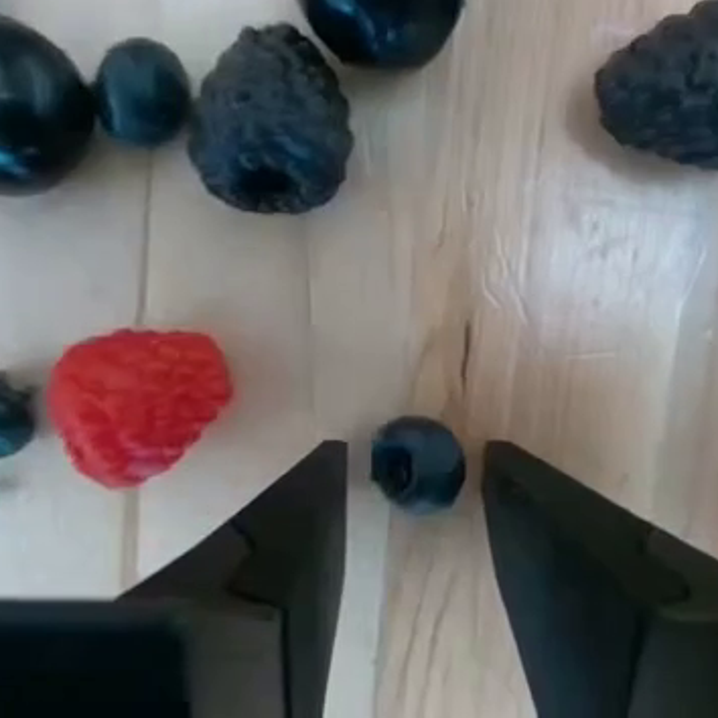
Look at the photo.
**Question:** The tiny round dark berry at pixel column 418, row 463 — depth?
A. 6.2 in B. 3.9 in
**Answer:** B

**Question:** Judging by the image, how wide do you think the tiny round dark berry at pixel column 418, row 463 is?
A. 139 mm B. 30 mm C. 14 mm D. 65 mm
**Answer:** C

